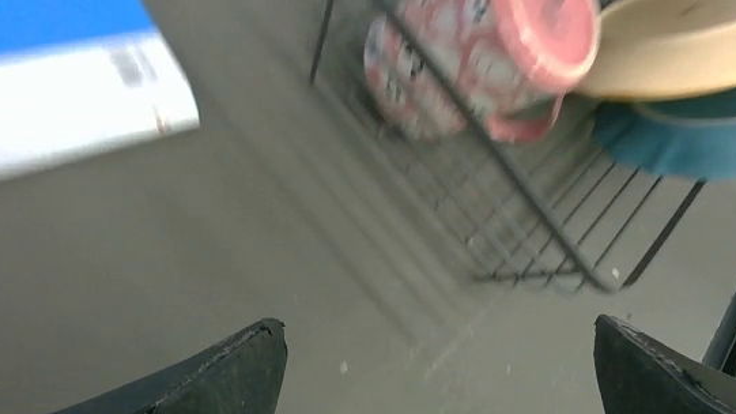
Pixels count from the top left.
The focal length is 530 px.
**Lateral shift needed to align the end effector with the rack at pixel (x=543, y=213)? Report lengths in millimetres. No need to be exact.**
Right 54 mm.

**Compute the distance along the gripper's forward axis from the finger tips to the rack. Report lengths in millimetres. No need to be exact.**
About 112 mm.

